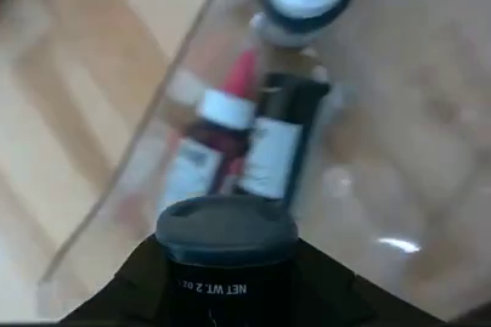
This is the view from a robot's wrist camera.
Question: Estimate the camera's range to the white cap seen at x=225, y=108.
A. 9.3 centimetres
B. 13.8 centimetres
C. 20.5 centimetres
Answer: C

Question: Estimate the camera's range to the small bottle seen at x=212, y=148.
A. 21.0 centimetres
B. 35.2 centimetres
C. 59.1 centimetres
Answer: A

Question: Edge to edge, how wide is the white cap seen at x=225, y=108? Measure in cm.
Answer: 1.7 centimetres

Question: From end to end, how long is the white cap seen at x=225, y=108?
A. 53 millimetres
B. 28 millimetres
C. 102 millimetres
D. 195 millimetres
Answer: B

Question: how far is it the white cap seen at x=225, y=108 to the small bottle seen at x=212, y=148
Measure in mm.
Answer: 22 millimetres

